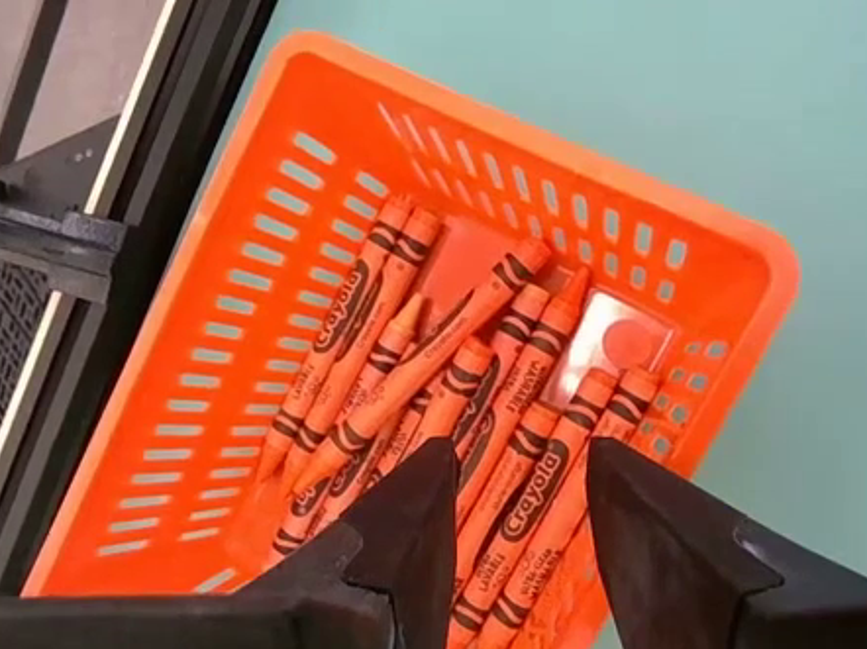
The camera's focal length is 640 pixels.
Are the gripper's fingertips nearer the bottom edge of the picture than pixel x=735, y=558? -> no
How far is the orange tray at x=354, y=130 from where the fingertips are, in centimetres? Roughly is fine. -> 9
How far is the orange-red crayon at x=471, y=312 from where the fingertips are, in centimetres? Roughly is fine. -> 5
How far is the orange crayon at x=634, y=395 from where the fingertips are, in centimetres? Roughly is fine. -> 5
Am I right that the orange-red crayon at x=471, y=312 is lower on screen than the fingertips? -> no
